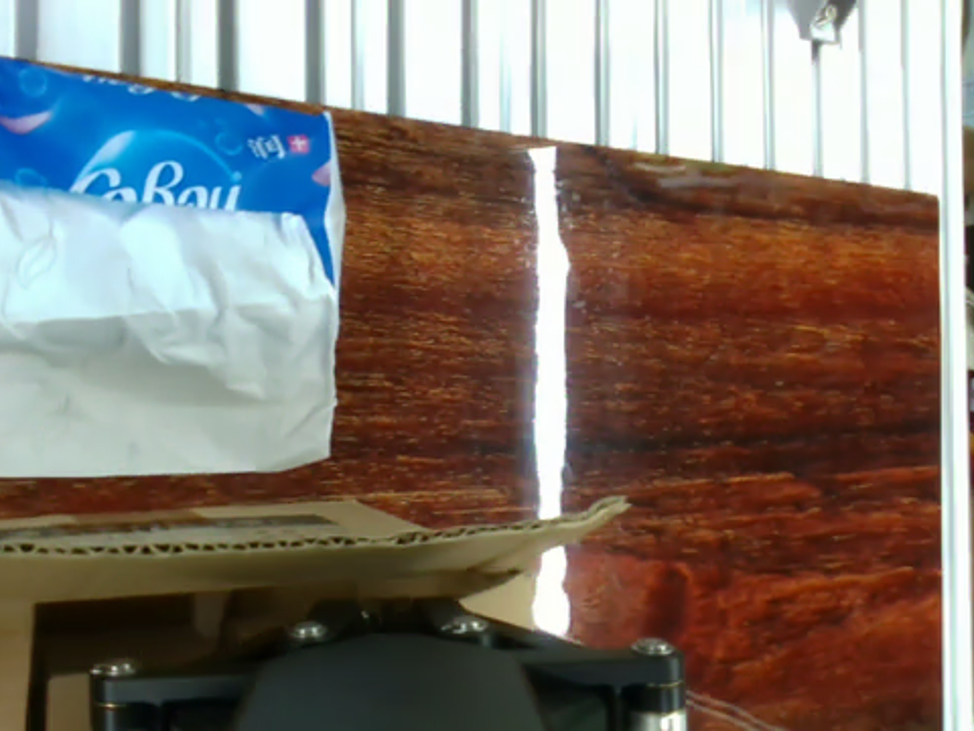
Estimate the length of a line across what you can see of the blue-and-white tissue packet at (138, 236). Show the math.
Real size ~ 15.1 cm
Edge pixels: (138, 86), (138, 474)
Size in pixels = 474 - 86 = 388 px
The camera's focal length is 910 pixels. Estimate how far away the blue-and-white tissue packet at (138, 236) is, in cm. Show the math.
Depth = focal length * real size / size in pixels = 910 * 15.1 / 388 = 35.4 cm
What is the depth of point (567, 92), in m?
0.473
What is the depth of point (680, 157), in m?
0.505
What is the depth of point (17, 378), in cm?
35.5
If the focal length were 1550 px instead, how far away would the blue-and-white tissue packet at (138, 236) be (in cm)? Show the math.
Depth = focal length * real size / size in pixels = 1550 * 15.1 / 388 = 60.3 cm
